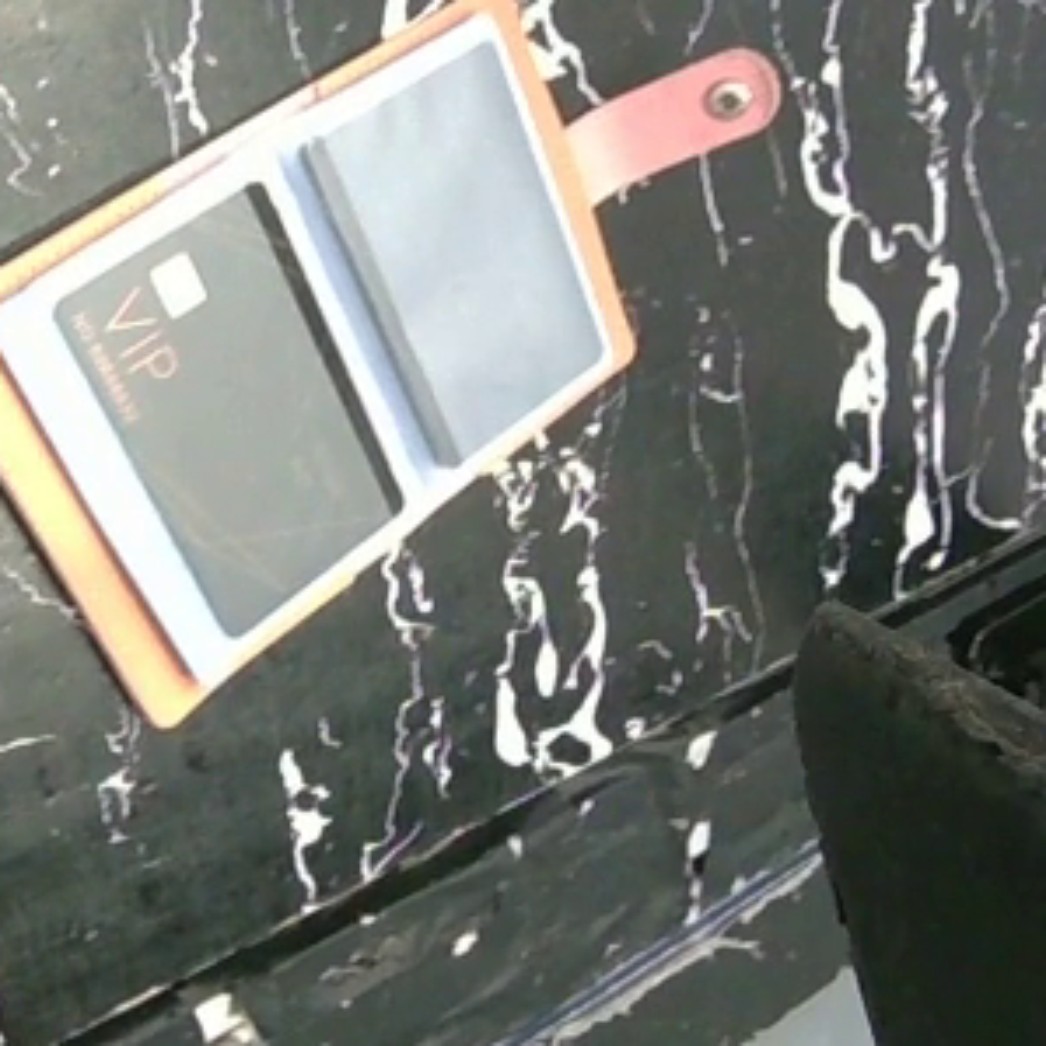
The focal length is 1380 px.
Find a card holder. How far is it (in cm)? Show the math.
Location: (460, 260)
Opposite edges: (200, 148), (419, 527)
Size in the image = √((419 - 200)² + (527 - 148)²) = 438 px
Actual size ≈ 10.1 cm
Distance = focal length · actual size / size in the image = 1380 · 10.1 / 438 = 31.8 cm
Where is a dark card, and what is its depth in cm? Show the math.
Location: (222, 407)
Opposite edges: (134, 467), (339, 360)
Size in the image = √((339 - 134)² + (467 - 360)²) = 231 px
Actual size ≈ 5.1 cm
Distance = focal length · actual size / size in the image = 1380 · 5.1 / 231 = 30.5 cm
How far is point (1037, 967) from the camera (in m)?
0.092
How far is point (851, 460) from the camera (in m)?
0.431
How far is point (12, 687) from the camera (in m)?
0.282
